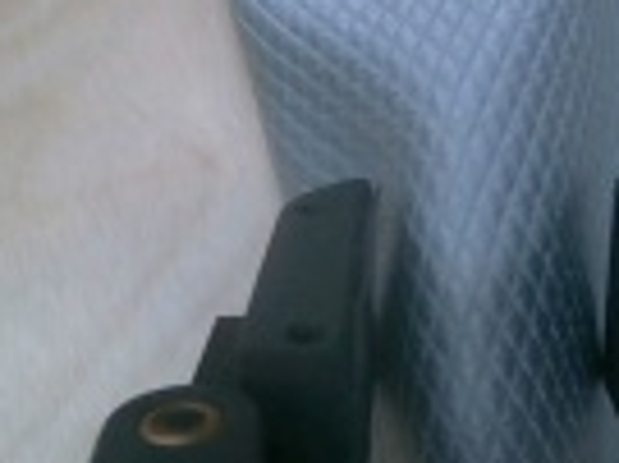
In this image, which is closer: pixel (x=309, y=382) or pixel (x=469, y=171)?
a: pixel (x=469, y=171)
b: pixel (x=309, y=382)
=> b: pixel (x=309, y=382)
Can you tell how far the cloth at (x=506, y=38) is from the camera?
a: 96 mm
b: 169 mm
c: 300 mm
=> a: 96 mm
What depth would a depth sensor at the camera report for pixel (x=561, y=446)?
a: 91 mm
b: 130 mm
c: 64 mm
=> a: 91 mm
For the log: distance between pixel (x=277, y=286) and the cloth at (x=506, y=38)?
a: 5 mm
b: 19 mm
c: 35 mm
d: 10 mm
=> c: 35 mm
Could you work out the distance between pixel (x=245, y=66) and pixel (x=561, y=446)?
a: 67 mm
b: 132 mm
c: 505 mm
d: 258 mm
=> a: 67 mm
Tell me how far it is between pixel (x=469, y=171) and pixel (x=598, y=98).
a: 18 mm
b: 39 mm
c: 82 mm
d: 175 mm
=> a: 18 mm
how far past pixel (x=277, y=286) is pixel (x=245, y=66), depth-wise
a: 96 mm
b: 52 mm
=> b: 52 mm
